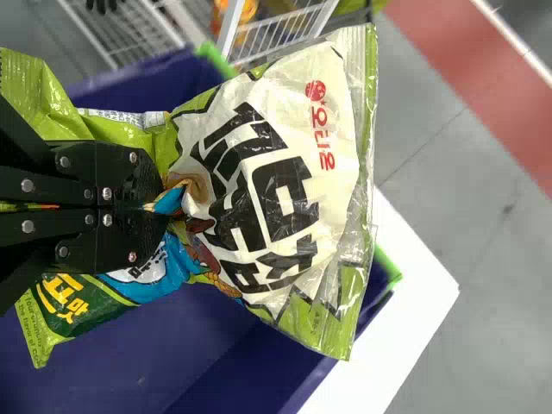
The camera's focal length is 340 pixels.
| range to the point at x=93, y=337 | 36.7 cm |
